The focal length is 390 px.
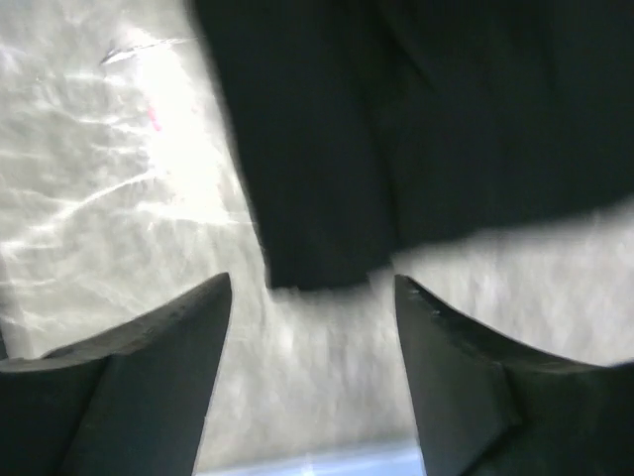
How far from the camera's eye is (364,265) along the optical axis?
25.3cm

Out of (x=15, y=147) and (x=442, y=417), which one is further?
(x=15, y=147)

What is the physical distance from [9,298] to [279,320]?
173 mm

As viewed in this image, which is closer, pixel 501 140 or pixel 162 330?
pixel 162 330

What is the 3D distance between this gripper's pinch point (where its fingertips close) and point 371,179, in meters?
0.115

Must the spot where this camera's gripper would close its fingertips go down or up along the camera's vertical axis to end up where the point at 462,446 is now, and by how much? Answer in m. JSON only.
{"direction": "down", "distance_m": 0.023}

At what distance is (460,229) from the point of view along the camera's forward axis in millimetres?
251

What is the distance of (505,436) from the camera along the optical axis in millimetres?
60

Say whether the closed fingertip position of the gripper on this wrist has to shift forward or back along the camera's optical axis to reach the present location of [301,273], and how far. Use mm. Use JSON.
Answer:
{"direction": "forward", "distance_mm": 104}

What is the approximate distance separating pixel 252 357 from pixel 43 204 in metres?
0.166

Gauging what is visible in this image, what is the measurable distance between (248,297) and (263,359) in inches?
1.62

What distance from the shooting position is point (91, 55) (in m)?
0.249

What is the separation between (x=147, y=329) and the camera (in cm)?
9.1

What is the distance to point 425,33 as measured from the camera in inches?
9.66

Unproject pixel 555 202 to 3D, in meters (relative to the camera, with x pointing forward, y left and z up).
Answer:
(0.250, -0.149, 0.022)

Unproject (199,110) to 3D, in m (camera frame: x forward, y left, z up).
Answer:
(0.252, 0.081, 0.081)

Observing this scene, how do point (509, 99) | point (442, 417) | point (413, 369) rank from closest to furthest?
1. point (442, 417)
2. point (413, 369)
3. point (509, 99)

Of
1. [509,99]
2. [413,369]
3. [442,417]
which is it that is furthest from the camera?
[509,99]

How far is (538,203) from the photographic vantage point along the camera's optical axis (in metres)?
0.250

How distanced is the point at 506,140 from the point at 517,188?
0.032 metres

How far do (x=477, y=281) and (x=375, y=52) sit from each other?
163mm

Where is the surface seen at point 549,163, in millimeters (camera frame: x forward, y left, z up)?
(246, -143, 46)

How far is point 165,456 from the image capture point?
91 mm

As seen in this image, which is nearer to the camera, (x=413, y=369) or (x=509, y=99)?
(x=413, y=369)

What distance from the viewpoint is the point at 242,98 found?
24.4 centimetres

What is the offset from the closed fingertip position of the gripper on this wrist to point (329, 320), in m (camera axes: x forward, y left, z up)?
(0.106, -0.008, -0.037)

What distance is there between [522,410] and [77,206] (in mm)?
273
